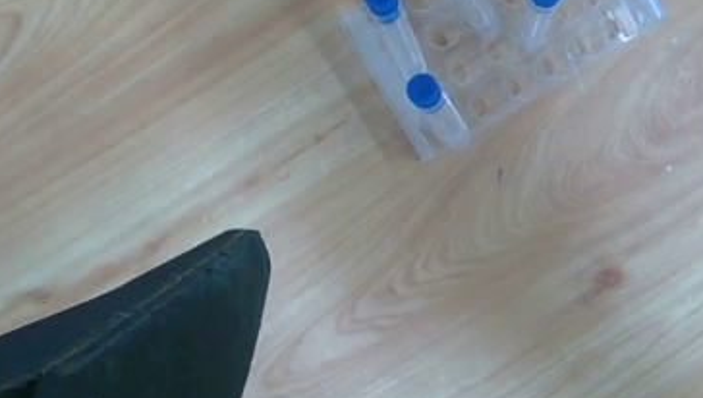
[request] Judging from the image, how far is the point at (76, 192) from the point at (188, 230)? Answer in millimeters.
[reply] ~54 mm
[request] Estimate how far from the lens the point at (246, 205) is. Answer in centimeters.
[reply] ~41.5 cm
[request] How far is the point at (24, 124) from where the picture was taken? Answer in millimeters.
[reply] ~419 mm
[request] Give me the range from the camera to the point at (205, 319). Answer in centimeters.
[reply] ~12.9 cm
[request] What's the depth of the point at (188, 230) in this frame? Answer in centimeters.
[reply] ~41.7 cm
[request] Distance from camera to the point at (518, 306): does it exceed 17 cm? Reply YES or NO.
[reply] YES
